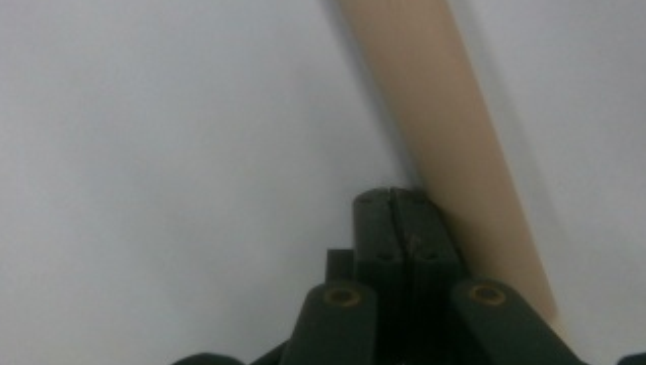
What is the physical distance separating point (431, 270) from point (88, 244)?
9.9cm

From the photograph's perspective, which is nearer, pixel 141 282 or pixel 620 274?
pixel 620 274

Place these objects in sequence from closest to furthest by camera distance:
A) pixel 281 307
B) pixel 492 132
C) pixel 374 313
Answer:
pixel 374 313
pixel 492 132
pixel 281 307

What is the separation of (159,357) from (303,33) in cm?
9.8

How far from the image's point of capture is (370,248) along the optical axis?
0.249 ft

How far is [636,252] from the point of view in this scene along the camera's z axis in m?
0.102

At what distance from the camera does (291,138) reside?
0.114m

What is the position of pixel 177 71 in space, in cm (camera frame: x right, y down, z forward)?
(-3.7, -2.8, 11.6)

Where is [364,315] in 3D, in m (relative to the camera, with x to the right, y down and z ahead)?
(0.006, 0.020, 0.064)

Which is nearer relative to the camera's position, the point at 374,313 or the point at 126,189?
the point at 374,313

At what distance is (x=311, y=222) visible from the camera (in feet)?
0.377

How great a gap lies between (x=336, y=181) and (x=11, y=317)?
0.104m

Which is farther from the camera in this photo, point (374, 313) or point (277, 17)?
point (277, 17)

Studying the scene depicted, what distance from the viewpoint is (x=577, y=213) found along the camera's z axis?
0.339 ft

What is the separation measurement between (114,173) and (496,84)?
0.102 m

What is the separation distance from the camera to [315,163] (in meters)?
0.113

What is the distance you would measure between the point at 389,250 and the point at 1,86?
4.56 inches

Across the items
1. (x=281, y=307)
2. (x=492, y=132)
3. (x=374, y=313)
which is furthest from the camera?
(x=281, y=307)

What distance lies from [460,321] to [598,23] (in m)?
0.080

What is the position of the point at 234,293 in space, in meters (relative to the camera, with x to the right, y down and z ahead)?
(-0.024, 0.030, 0.121)

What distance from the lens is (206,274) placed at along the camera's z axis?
0.398 feet

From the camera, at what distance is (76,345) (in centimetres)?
13.0

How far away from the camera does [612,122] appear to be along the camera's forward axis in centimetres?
10.0
